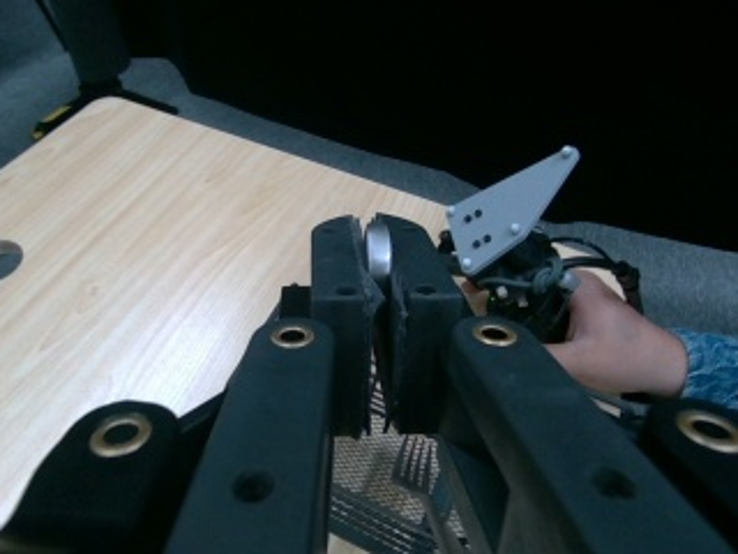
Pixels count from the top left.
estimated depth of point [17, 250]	42 cm.
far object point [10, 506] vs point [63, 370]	Point [63, 370].
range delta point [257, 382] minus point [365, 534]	-24 cm.
